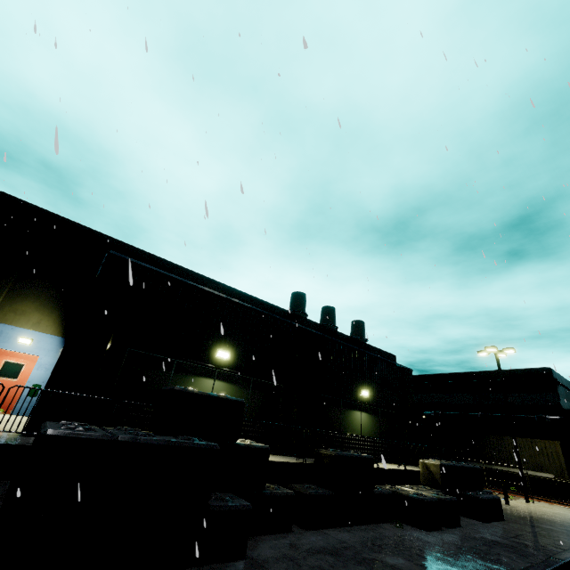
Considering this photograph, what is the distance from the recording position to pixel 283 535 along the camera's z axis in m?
6.86

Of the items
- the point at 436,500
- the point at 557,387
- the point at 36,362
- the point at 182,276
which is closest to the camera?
the point at 436,500

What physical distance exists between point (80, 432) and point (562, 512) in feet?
81.7

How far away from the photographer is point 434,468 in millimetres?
12219

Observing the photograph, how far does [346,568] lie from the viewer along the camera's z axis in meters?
5.58

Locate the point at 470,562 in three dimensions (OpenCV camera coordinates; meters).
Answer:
(4.43, 6.62, 6.80)

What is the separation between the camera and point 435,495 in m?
10.2

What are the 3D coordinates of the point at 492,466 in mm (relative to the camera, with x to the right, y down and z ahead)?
(18346, 16057, 25250)

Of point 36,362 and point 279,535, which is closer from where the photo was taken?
point 279,535

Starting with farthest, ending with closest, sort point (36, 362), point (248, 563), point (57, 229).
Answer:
point (57, 229), point (36, 362), point (248, 563)

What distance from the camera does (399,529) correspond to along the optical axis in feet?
28.5

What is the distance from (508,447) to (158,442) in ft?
104

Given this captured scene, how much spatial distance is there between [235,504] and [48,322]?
1345 centimetres

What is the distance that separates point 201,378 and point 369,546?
21.2 feet

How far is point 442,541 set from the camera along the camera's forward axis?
8.04m

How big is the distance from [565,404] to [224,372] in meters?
37.2

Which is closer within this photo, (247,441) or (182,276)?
(247,441)

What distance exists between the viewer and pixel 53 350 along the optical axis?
535 inches

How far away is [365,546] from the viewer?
690cm

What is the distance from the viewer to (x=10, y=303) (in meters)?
13.1

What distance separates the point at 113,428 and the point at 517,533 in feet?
45.4

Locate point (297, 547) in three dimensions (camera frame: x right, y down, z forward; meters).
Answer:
(0.29, 5.79, 6.29)
